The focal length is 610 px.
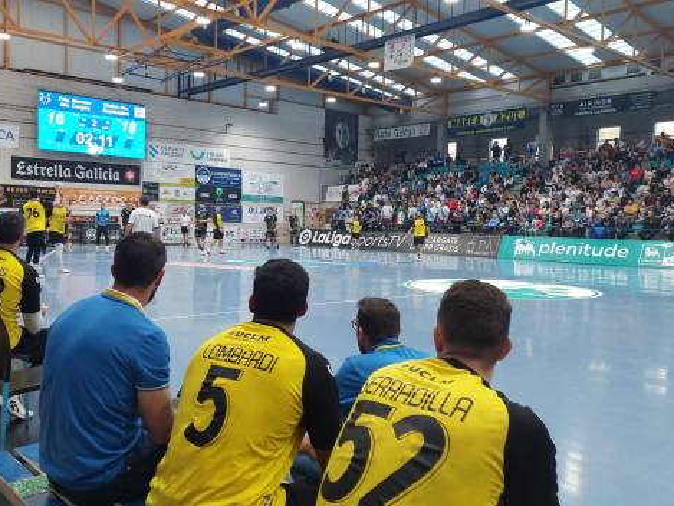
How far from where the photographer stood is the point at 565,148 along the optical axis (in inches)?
1186

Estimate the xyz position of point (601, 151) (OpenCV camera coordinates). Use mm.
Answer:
(10920, -4204, 26188)

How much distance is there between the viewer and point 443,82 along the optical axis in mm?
30687

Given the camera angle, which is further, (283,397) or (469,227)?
(469,227)

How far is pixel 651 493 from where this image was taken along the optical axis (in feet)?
10.2

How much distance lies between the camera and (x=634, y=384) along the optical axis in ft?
16.8

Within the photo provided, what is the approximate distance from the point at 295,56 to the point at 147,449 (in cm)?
2733

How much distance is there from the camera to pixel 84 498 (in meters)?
2.10

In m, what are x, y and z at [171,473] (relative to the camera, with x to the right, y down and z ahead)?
(-0.51, 0.68, 1.85)

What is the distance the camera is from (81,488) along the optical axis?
6.83 ft

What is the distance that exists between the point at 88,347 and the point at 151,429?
1.26 feet

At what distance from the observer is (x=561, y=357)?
19.8 feet

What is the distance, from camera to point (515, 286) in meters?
12.4

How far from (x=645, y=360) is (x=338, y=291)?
228 inches

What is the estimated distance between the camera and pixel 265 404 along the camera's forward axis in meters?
1.82

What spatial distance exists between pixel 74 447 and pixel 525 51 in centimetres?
2668

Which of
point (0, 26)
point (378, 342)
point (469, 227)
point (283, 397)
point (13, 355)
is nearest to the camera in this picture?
point (283, 397)

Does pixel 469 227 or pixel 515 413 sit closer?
pixel 515 413

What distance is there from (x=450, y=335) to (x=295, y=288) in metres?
0.63

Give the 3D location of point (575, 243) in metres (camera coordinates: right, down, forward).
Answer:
(7.77, -0.31, 20.60)

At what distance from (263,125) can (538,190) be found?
1377 cm

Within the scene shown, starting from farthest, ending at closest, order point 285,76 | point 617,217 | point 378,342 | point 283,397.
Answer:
point 285,76 → point 617,217 → point 378,342 → point 283,397
